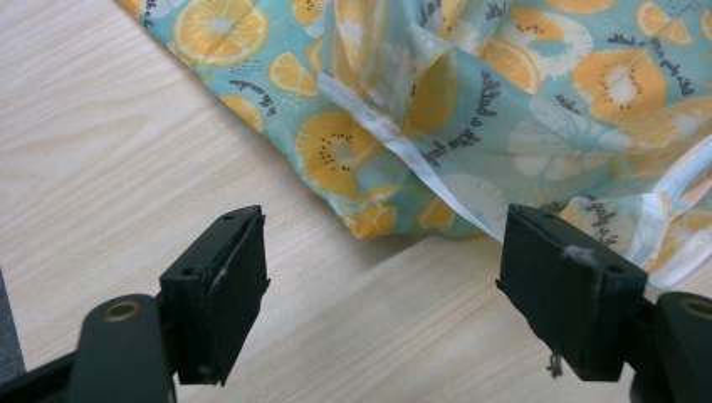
Input: Please report the distance between the lens and pixel (368,94). Answer in centimeters. Just the number.
Output: 12.2
Input: From this vantage point, how far off is pixel (68,111) (centimeters)? Just the number.
Output: 18.9
Input: For pixel (118,163) and pixel (348,326), how much farther from the camera is the first (centimeters)? Just the number.
Output: 3.0
Input: Along the viewing direction, how far away is pixel (324,151) (centimeters)? Just the number.
Output: 16.2
Input: Tell me the distance between pixel (57,177) and pixel (9,214). Answer in centimeters. Just the number.
Output: 2.6
